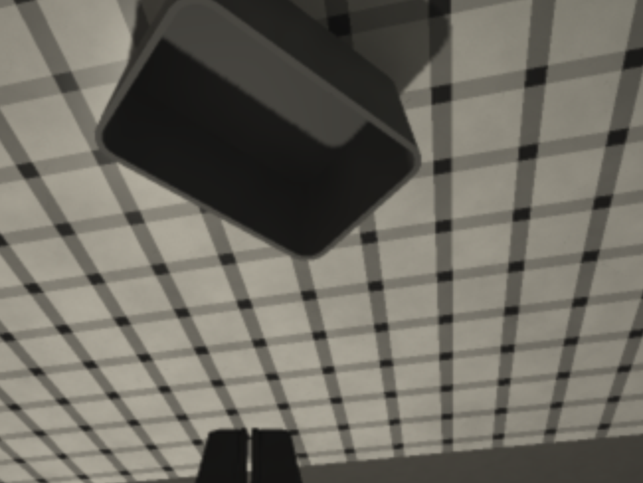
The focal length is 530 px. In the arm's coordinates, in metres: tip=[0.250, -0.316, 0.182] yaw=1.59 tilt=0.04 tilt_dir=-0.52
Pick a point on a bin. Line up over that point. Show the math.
Bin: at (258, 113)
Going straight down, the gripper lands at: (263, 89)
Offset right in the picture ≈ -0.002 m
Offset up in the picture ≈ -0.013 m
Picture right, in the arm's axes = (cos(yaw), sin(yaw)) = (cos(1.59), sin(1.59)) = (-0.019, 1.000)
Picture up, in the arm's axes = (-sin(yaw), cos(yaw)) = (-1.000, -0.019)
Move = offset right · picture right + offset up · picture up = -0.002 · (-0.019, 1.000) + (-0.013) · (-1.000, -0.019) = (0.013, -0.002) m
New position = tip + move = (0.250, -0.316) + (0.013, -0.002) = (0.263, -0.318) m
Length of the move = √(0.013² + (-0.002)²) = 0.013 m
Lined up before moving (within 0.02 m)? 0.013 < 0.02, so yes
